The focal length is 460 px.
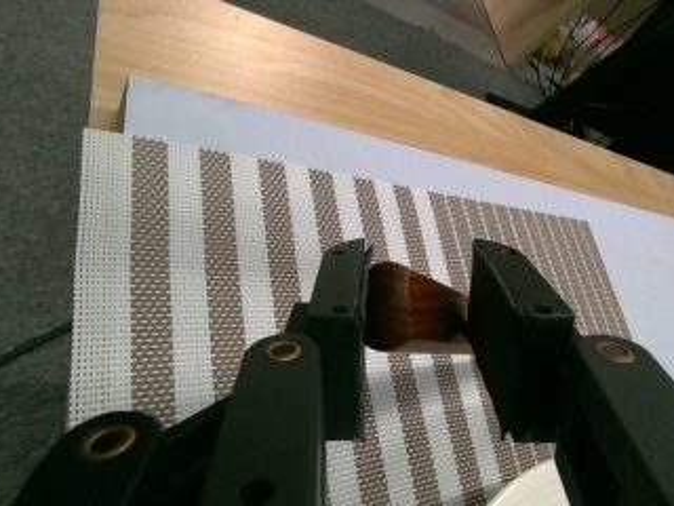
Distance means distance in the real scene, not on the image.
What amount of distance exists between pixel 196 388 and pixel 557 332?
0.110 m

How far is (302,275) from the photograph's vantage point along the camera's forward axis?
6.99 inches

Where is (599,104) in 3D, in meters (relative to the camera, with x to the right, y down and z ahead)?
(0.926, -0.525, 1.527)

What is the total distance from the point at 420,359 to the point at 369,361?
25 mm

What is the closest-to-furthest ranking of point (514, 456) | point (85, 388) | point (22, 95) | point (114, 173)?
point (85, 388) < point (114, 173) < point (514, 456) < point (22, 95)

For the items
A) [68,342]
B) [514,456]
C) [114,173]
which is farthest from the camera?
[68,342]

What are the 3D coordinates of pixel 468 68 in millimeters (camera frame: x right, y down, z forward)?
(522, -729, 1762)

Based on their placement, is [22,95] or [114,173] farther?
[22,95]

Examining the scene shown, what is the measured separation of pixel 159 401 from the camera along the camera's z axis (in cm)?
13.8

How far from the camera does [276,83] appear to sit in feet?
0.796

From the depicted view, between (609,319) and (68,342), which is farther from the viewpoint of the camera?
(68,342)

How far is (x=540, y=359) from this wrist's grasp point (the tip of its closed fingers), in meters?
0.042

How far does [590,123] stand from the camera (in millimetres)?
1596

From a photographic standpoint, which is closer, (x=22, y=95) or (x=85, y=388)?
(x=85, y=388)

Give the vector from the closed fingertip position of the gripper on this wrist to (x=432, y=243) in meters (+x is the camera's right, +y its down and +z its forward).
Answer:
(0.027, -0.012, 0.108)

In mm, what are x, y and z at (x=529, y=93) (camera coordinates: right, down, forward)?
(859, -709, 1959)

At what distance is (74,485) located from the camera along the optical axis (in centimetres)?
5.0

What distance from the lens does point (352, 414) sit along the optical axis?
0.079 m

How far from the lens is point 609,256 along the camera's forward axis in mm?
306

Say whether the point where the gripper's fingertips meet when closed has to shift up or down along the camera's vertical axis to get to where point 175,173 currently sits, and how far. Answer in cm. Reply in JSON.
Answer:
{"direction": "up", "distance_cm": 3.6}

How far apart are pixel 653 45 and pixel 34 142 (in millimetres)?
1622

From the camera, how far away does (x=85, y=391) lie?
0.430ft

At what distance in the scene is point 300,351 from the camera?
0.071m

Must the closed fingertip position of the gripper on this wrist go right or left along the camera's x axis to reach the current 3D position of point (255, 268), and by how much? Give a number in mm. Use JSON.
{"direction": "left", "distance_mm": 49}

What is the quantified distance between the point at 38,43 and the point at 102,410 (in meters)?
1.039

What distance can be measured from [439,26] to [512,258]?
1951mm

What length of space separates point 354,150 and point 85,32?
3.310 ft
